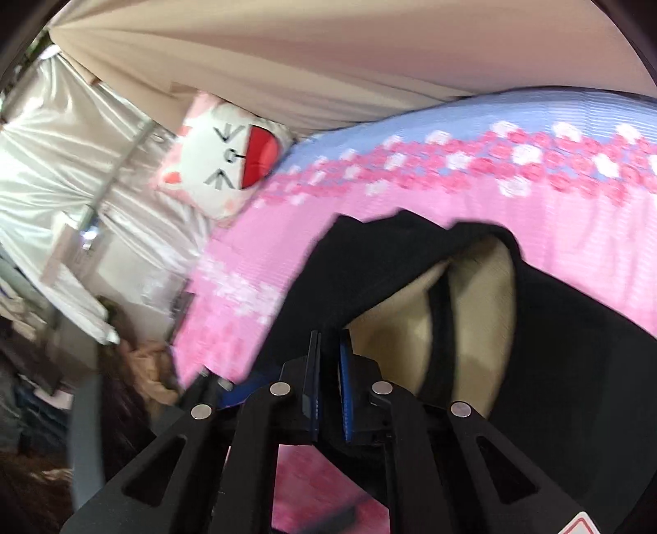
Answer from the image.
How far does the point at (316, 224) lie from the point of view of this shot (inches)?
about 15.4 inches
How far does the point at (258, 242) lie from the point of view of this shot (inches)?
about 19.9 inches
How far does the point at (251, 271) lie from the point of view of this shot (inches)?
about 18.1 inches
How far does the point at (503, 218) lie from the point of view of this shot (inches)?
about 7.6 inches
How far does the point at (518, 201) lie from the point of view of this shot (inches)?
about 7.4 inches
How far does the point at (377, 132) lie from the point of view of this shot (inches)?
about 16.6 inches
